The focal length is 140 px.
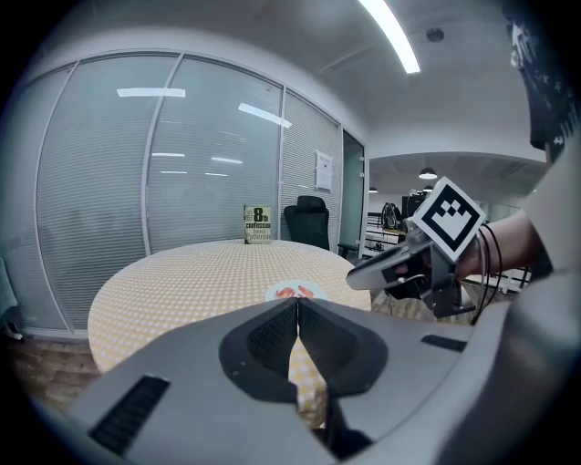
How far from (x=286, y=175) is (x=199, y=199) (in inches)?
32.54

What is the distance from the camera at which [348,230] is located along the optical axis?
8.802 ft

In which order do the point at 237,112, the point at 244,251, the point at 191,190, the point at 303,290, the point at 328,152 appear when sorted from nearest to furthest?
1. the point at 303,290
2. the point at 244,251
3. the point at 191,190
4. the point at 237,112
5. the point at 328,152

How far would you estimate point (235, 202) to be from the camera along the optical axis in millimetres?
1050

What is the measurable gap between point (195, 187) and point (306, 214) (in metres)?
0.996

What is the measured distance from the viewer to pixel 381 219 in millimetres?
1881

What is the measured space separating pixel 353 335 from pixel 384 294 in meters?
1.830

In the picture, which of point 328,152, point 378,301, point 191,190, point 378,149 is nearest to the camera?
point 191,190

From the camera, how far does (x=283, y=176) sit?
1.286m

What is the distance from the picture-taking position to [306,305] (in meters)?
0.099

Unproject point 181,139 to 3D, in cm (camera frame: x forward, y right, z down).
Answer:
(70.9, -77.0, -64.9)

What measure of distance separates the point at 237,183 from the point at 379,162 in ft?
9.780

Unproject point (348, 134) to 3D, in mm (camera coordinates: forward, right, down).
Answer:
(1941, 985, -1671)

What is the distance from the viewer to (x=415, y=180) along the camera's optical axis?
252.7 centimetres

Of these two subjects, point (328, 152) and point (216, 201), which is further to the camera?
point (328, 152)

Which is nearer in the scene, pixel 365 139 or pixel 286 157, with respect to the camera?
pixel 286 157

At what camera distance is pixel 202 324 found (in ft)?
0.202

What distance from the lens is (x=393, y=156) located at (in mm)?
2089

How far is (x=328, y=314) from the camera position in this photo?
80mm

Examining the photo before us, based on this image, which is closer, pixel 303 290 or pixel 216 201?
pixel 303 290

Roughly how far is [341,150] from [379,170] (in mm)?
1781

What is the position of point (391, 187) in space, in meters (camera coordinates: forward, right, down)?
(2.914, 2.548, -1.143)

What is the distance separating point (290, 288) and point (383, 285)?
25.8 cm
